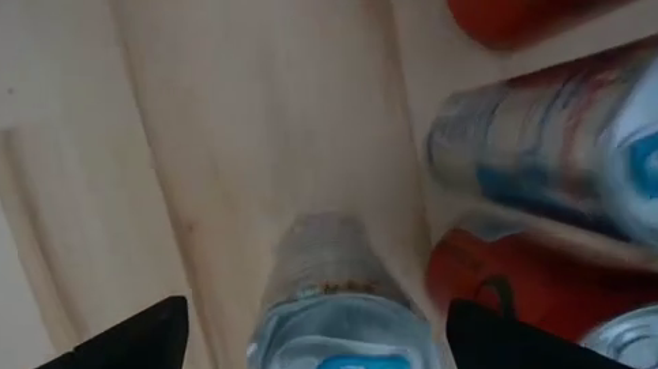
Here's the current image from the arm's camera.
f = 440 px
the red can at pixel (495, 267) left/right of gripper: Right.
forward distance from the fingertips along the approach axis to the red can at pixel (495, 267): 6.3 centimetres.
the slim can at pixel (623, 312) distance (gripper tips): 8.6 centimetres.
